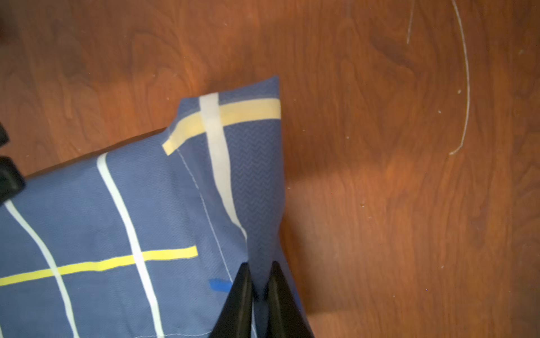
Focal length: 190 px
Measured against the claw, the navy-blue cloth pillowcase near (117, 218) lies left.
Along where the gripper points, the separation between its tips and the navy-blue cloth pillowcase near (117, 218) is 6.8 centimetres.
